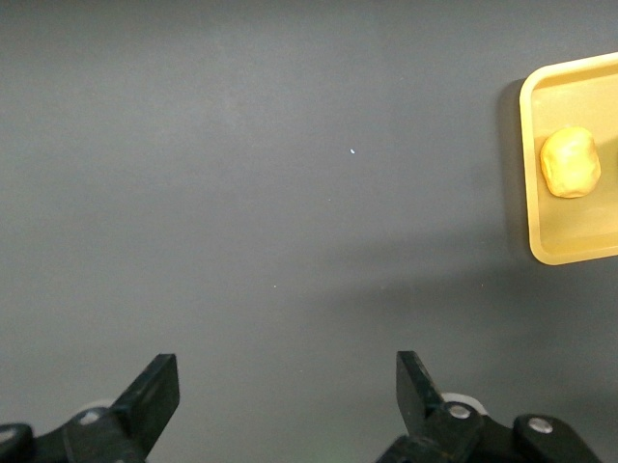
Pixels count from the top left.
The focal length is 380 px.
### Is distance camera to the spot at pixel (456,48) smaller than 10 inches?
no

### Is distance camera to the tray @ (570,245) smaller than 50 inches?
yes

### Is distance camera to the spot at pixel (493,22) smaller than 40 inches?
yes

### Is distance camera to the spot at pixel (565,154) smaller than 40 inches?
yes

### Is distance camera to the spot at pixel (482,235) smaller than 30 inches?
yes

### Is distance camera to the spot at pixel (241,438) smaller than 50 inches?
yes

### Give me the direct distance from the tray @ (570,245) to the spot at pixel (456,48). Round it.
13 inches

